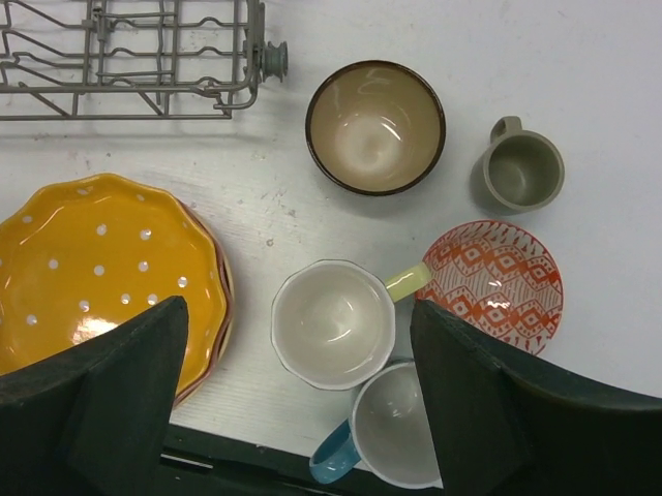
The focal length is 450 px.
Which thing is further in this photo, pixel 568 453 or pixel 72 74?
pixel 72 74

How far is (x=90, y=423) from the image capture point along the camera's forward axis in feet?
0.256

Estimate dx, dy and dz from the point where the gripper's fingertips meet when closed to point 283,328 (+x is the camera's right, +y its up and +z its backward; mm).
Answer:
(-20, -35, -148)

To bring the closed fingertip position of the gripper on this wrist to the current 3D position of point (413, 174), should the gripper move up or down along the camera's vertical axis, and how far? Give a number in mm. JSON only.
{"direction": "up", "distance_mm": 78}

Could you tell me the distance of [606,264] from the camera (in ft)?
1.380

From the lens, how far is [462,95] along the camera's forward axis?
1.405ft

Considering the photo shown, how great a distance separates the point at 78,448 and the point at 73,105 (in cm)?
40.0

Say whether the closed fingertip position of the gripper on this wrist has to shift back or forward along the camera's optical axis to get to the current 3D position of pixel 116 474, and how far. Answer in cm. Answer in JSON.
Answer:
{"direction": "back", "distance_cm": 6.0}

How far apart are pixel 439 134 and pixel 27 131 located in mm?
374

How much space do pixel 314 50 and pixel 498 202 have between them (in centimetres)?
22.0

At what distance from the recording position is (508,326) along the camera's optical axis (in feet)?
1.278

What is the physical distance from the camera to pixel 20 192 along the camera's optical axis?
39.9cm

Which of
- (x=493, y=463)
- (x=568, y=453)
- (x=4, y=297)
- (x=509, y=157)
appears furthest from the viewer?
(x=509, y=157)

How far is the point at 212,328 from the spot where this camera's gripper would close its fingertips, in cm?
21.2

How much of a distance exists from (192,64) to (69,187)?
16.6 cm

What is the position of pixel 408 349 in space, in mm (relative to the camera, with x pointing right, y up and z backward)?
(68, -90, -403)

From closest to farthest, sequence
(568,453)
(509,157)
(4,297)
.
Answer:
1. (568,453)
2. (4,297)
3. (509,157)

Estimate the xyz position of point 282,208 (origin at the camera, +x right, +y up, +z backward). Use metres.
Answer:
(-0.044, 0.036, -0.410)

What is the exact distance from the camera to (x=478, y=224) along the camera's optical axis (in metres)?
0.360

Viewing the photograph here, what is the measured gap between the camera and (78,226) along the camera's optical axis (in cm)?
35.0

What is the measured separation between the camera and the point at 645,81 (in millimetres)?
439

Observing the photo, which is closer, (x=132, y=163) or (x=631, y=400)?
(x=631, y=400)

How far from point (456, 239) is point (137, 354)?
311 mm

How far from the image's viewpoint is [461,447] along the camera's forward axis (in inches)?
4.02

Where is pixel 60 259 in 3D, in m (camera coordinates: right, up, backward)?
(-0.218, -0.010, -0.348)

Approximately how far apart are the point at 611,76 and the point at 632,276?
190 millimetres

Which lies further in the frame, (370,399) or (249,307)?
(249,307)
